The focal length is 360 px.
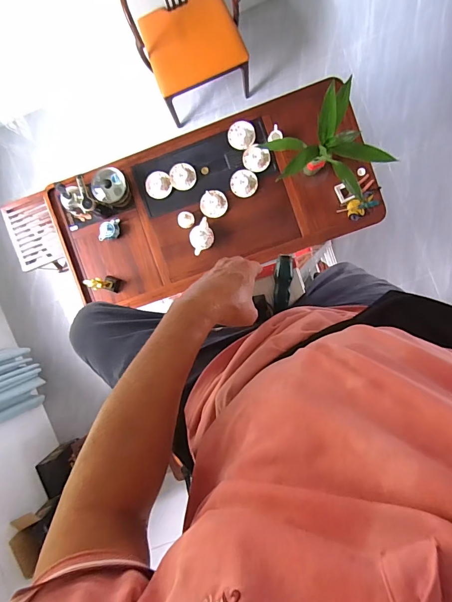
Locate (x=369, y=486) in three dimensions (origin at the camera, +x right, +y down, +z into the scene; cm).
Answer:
(8.4, 10.8, 21.0)

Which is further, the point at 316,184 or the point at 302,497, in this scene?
the point at 316,184

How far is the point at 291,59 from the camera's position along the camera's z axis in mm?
2308

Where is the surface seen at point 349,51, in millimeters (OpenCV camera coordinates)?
(772, -1554, 2244)

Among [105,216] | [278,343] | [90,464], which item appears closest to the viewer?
[90,464]

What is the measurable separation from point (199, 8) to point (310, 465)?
7.630ft

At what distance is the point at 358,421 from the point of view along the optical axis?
240mm

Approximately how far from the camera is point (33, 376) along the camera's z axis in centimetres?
252.7

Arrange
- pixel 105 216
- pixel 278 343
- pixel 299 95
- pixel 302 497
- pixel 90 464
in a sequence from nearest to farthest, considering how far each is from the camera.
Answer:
pixel 302 497 < pixel 90 464 < pixel 278 343 < pixel 299 95 < pixel 105 216

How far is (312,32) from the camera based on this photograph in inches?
88.26

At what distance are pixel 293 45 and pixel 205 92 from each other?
0.626 m

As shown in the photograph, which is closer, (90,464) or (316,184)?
(90,464)

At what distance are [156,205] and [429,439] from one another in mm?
1756

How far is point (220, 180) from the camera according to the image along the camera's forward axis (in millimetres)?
1766

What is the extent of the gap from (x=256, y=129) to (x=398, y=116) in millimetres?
1144

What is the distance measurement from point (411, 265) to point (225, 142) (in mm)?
1470

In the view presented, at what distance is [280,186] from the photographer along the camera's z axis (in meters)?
1.748

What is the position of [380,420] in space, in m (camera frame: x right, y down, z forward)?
(0.101, 0.078, 0.236)

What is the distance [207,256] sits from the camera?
1.769m

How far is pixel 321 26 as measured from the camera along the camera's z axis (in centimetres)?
221.9

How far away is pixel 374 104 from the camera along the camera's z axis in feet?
7.492

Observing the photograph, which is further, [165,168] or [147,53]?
[147,53]

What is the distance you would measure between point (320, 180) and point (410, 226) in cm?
95.7
